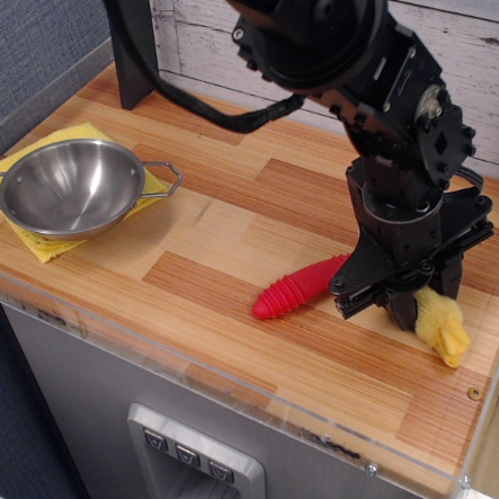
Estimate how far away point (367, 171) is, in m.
0.334
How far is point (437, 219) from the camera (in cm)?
35.7
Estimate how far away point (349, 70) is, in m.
0.223
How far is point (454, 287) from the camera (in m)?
0.406
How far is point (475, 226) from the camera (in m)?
0.397
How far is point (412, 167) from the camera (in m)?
0.311
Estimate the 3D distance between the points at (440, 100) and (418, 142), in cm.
2.0
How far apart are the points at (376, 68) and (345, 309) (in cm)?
16.7
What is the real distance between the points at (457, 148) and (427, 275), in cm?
12.1
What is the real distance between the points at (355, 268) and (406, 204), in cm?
5.9
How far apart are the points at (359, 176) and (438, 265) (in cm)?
7.7
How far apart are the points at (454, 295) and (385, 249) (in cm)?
6.8
